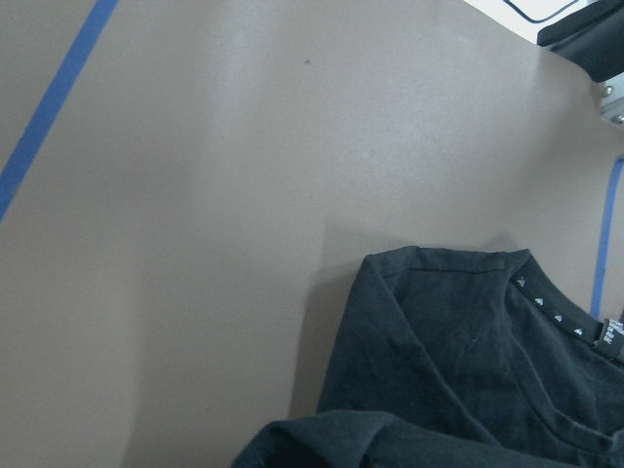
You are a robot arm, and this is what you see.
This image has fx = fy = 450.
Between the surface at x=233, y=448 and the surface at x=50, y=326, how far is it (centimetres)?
11.4 centimetres
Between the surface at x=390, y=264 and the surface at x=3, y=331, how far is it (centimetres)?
21.4 centimetres
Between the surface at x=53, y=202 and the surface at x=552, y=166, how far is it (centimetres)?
34.9 centimetres
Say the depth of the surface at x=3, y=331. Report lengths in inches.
8.5 inches
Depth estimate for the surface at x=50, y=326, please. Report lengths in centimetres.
22.4 centimetres
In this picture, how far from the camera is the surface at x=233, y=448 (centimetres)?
24.4 centimetres
